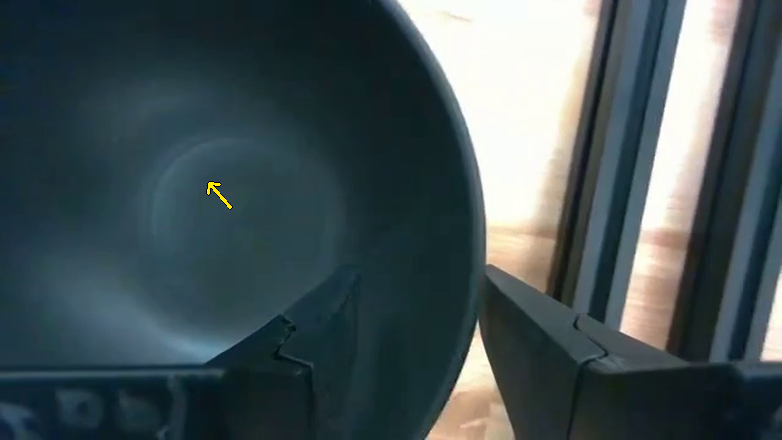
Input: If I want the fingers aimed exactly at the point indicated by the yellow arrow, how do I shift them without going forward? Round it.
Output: You'd go 8 cm left and 1 cm up.
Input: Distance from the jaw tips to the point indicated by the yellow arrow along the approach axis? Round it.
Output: 5 cm along the approach axis.
